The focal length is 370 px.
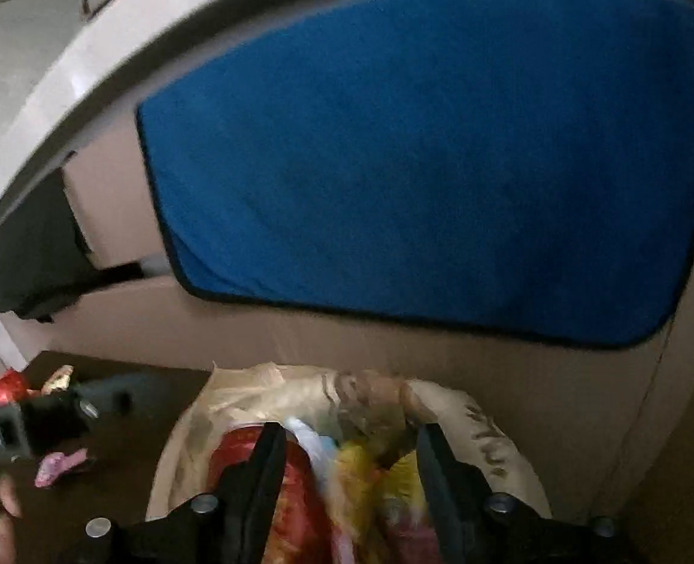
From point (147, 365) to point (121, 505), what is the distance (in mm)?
212

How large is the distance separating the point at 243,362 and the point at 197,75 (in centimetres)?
25.7

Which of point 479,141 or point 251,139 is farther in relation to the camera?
point 251,139

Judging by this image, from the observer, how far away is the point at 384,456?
246 millimetres

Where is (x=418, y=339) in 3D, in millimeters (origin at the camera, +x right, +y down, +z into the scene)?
(51, 40, 253)

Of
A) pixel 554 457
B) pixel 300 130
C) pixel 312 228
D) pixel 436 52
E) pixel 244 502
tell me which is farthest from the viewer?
pixel 554 457

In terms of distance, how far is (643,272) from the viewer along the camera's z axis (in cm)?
16.1

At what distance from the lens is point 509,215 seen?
7.10 inches

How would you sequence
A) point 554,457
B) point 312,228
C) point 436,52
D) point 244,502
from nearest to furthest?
point 244,502 < point 436,52 < point 312,228 < point 554,457

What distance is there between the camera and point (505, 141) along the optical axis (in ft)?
0.532

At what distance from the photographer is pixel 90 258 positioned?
333 mm

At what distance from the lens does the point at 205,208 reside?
244mm

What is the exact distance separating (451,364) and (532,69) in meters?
0.201

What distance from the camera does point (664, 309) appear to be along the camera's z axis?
6.42 inches

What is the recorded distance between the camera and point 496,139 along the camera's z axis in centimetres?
16.4

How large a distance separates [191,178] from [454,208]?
0.571ft

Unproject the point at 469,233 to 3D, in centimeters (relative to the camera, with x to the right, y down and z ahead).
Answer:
(6.7, -2.8, 19.5)

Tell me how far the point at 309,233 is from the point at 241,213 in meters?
0.051

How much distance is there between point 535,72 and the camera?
5.46 inches

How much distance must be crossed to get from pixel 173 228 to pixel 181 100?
100mm

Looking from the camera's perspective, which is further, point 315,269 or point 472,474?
point 315,269

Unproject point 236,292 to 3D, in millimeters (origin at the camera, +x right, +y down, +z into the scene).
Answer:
(-86, 7, 279)

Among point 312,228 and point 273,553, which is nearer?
point 273,553
